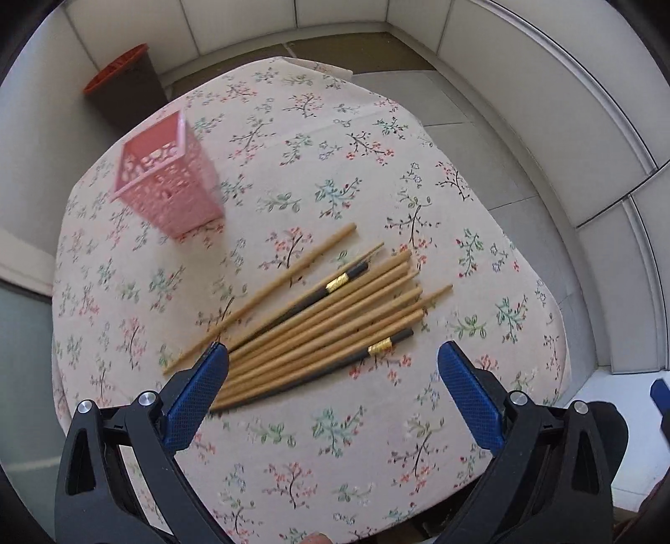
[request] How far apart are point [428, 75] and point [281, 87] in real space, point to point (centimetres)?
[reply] 73.6 cm
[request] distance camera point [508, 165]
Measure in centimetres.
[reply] 58.3 cm
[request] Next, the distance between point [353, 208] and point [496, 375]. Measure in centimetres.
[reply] 21.8 cm
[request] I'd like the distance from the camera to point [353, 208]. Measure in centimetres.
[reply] 24.5 cm
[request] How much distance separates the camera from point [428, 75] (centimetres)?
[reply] 69.3 cm
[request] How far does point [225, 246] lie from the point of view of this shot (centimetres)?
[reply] 23.5 cm
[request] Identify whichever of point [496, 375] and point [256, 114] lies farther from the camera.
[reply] point [256, 114]
